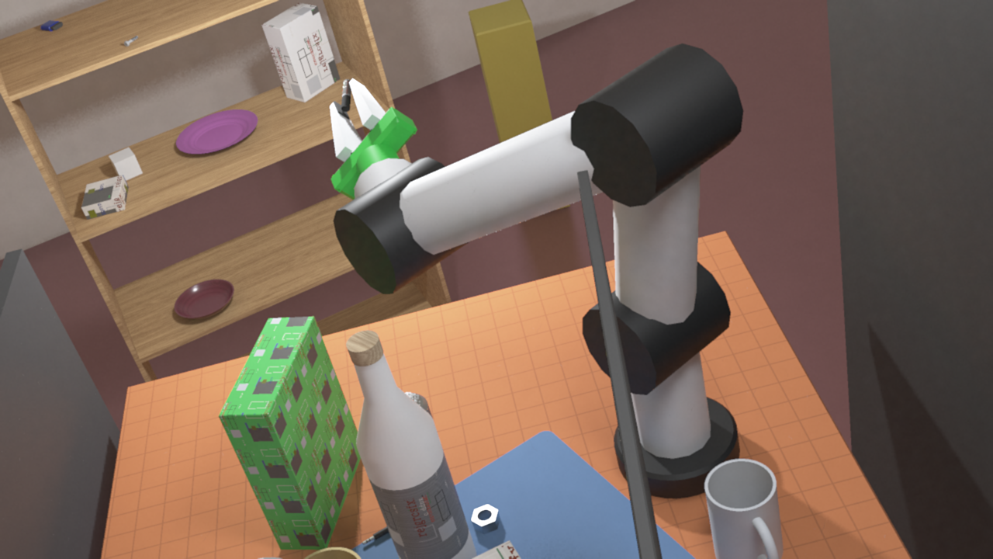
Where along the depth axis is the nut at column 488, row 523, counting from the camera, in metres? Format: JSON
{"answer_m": 1.28}
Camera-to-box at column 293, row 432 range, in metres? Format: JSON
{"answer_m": 1.25}
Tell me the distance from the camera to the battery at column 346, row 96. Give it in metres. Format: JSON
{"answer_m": 1.46}
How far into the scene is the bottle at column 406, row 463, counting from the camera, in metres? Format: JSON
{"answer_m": 1.13}
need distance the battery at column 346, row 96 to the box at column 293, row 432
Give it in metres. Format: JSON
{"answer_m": 0.43}
